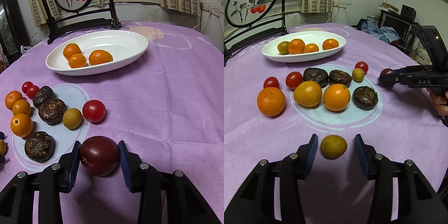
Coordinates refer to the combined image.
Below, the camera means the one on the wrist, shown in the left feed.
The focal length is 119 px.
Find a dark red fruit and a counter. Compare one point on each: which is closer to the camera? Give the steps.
Dark red fruit: at (99, 155), depth ≈ 9.3 cm
Counter: at (188, 113), depth ≈ 12.9 cm
Compare the depths: 9.3 < 12.9
Closer: dark red fruit
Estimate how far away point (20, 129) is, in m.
0.141
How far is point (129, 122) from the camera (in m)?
0.144
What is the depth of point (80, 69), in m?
0.180
